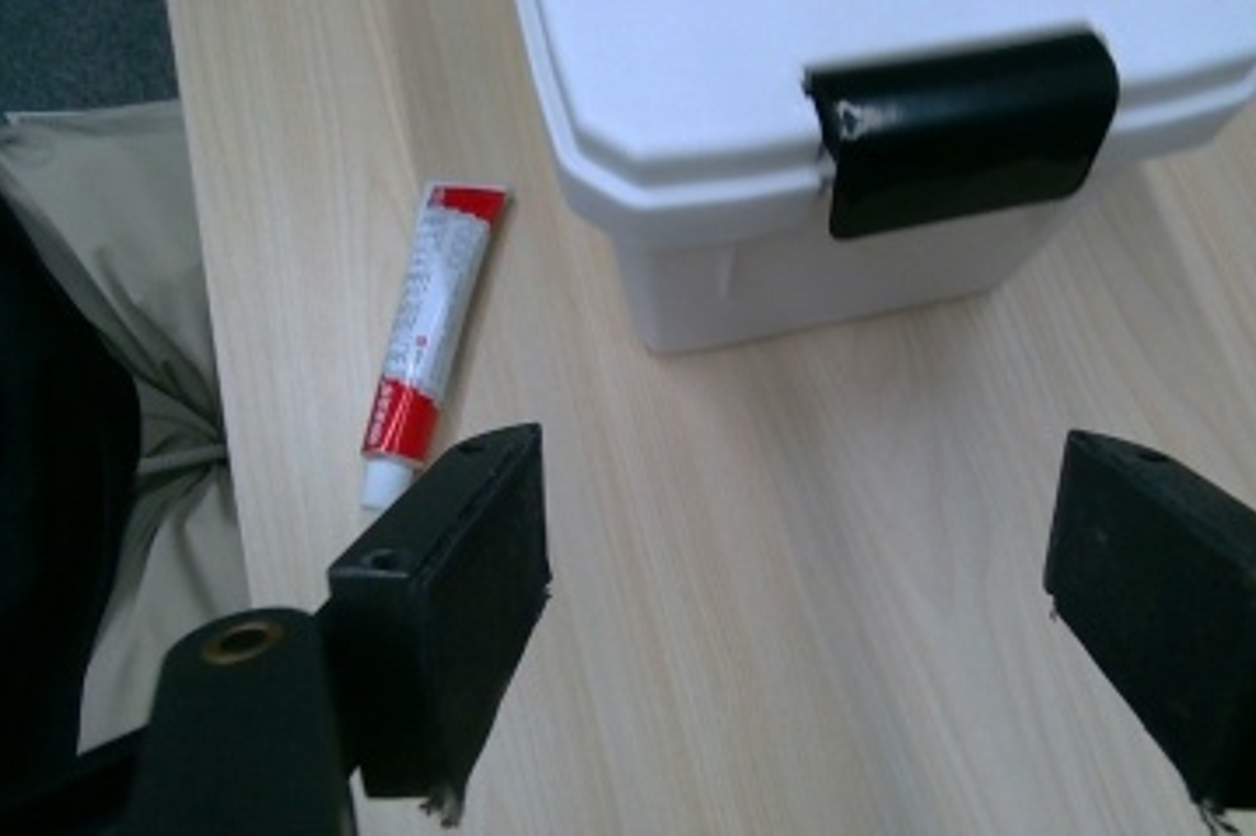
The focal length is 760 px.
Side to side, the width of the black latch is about 3.6 centimeters.
